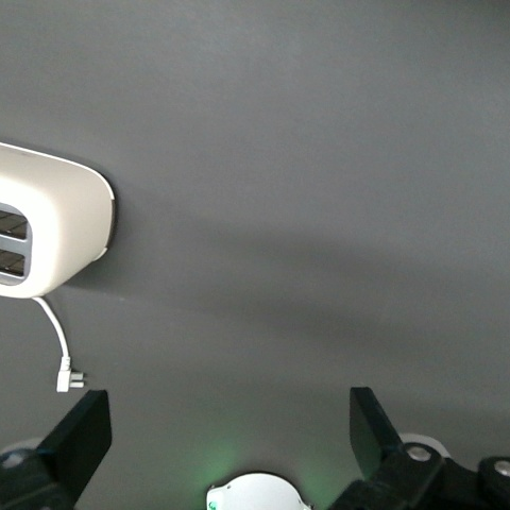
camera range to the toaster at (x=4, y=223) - 44 cm
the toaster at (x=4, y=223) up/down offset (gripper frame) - 8 cm up
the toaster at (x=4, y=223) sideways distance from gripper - 26 cm to the left
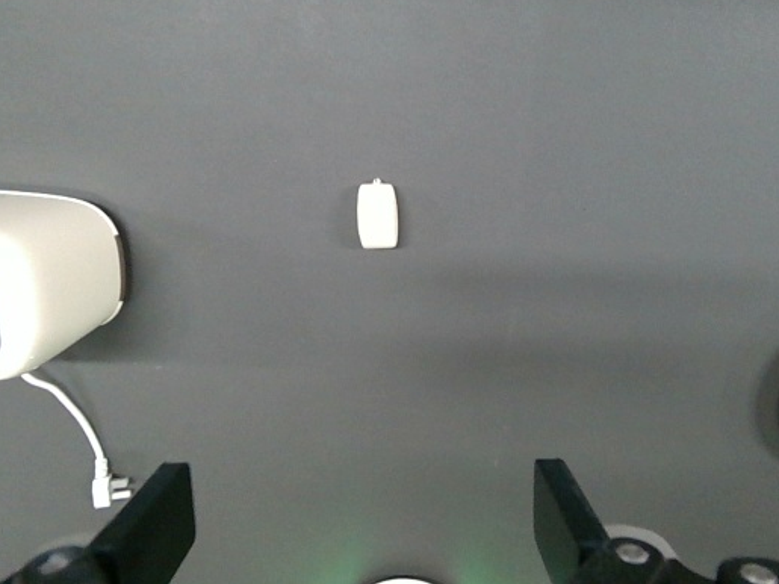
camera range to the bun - 56 cm
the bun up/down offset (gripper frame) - 9 cm up
